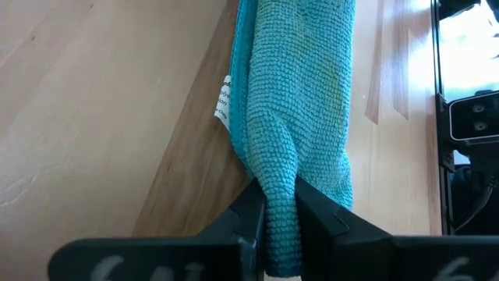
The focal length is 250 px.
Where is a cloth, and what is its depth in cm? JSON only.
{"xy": [292, 117], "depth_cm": 10.7}
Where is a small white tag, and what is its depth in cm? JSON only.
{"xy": [224, 102], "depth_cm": 10.8}
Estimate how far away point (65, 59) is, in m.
0.08
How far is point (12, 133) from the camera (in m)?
0.07
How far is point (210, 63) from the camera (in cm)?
11.0
